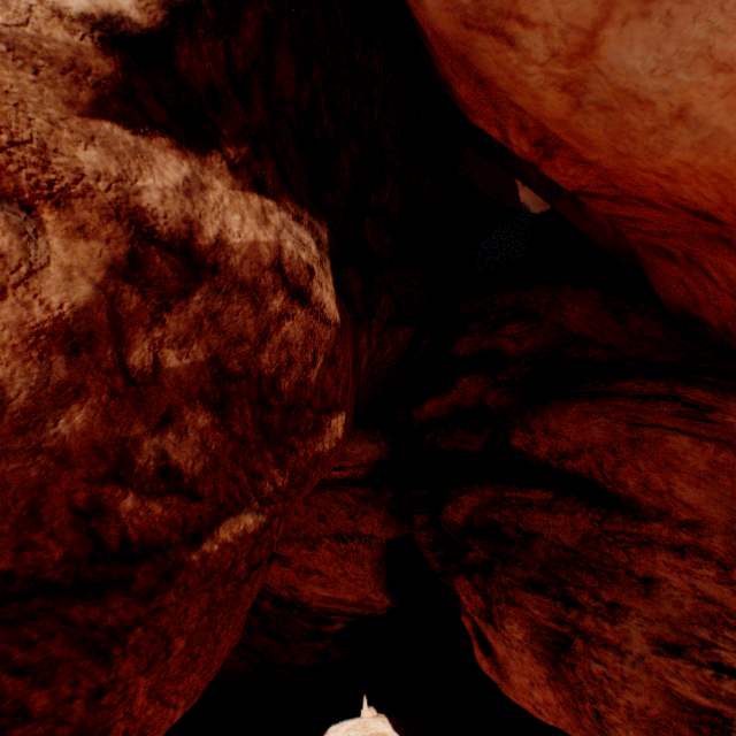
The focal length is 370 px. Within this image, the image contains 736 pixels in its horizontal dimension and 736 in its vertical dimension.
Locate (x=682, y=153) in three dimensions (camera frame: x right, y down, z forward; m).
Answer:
(2.59, -1.77, 3.03)

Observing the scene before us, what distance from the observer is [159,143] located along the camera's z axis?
3.53 meters

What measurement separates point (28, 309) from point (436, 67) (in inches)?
236

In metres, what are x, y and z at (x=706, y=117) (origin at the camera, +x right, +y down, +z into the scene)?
(2.40, -1.77, 2.60)

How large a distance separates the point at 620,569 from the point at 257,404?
618 cm

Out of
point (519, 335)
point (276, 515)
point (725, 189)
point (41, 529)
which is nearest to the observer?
point (41, 529)

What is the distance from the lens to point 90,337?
2846 mm

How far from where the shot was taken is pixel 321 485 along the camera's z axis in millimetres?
11383

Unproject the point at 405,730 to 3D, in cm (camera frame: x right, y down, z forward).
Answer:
(92, 893, 905)

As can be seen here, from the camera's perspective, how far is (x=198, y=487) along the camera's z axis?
3979 millimetres

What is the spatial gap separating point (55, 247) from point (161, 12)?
2.55 m

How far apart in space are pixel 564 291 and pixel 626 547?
16.4 feet

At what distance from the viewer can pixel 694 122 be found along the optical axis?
2701mm

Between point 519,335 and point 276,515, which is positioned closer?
point 276,515

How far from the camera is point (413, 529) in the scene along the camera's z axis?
11188mm

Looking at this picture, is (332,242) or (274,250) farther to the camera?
(332,242)

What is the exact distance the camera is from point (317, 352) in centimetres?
536

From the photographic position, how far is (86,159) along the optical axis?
2.91 meters

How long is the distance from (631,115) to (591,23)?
760 millimetres

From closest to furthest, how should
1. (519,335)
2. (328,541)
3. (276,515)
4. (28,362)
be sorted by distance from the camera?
(28,362)
(276,515)
(519,335)
(328,541)

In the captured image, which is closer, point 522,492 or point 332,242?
point 332,242

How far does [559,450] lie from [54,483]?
22.7 ft

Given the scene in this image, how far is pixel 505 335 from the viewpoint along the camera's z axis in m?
8.17
